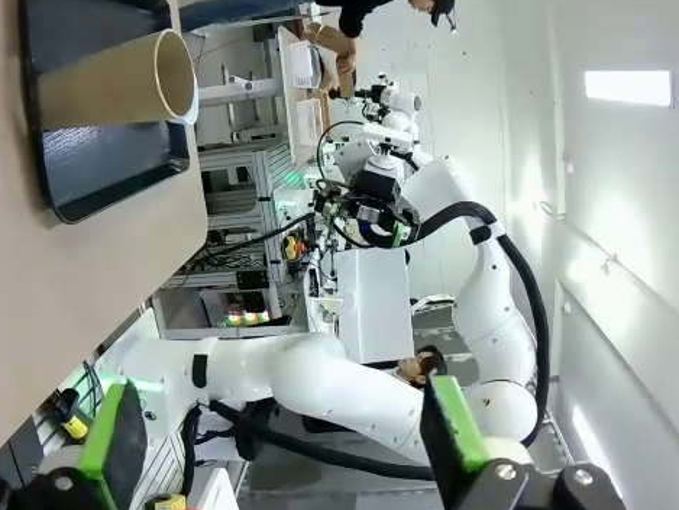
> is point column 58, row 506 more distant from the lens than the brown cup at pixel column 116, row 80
Nope
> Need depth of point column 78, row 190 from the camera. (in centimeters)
Around 55.4 cm
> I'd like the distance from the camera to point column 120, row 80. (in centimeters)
Around 42.9 cm
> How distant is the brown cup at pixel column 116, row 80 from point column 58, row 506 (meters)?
Around 0.427 m
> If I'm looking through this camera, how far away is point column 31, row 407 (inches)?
Around 17.3 in
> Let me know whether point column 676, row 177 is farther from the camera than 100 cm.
Yep
